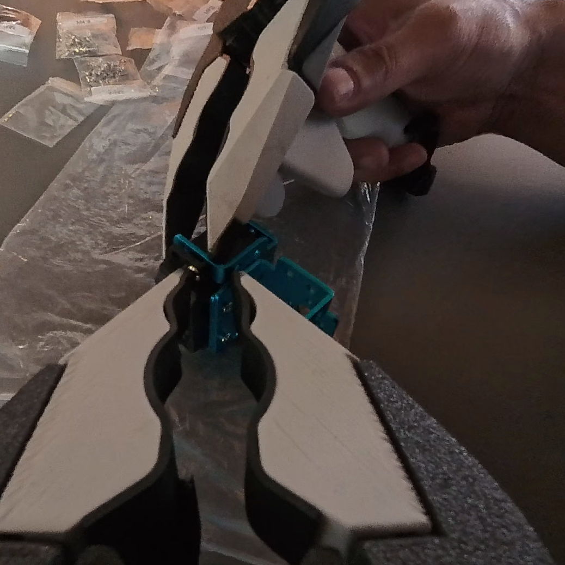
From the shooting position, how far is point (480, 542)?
64mm

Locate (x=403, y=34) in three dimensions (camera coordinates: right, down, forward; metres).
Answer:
(0.046, -0.098, 0.194)

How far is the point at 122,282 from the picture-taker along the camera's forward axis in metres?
0.204

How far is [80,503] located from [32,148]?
0.244m

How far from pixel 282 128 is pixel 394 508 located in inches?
4.78

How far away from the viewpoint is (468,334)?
0.232 m

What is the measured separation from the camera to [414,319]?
0.755 feet

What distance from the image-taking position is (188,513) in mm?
153

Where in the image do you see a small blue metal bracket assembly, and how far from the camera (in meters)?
(218, 306), 0.154 meters

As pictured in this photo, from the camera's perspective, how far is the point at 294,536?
6.9 cm

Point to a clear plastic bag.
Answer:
(57, 275)

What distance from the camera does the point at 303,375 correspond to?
91 mm

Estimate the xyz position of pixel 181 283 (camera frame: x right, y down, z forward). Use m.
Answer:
(-0.030, 0.001, 0.124)

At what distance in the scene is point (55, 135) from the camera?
25.3cm
